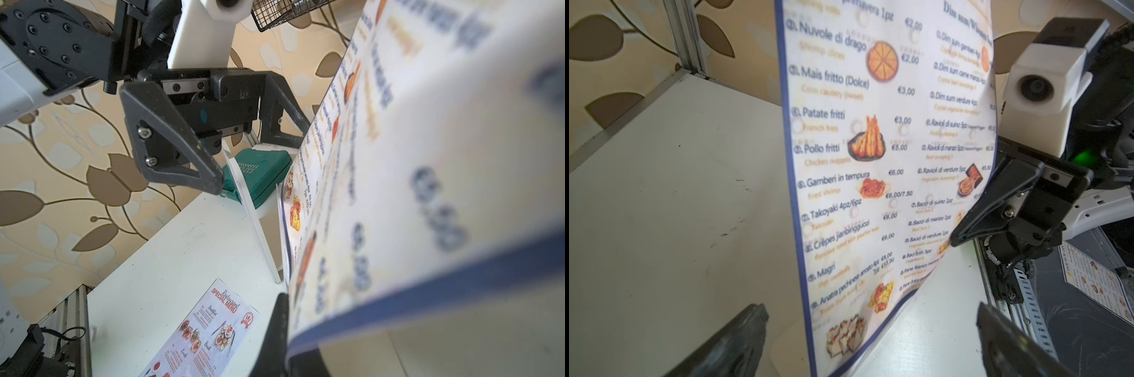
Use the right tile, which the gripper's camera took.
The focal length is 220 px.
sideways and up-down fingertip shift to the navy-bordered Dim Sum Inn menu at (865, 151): 0.1 in to the left, then 2.2 in up
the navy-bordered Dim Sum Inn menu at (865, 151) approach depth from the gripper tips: 1.7 in
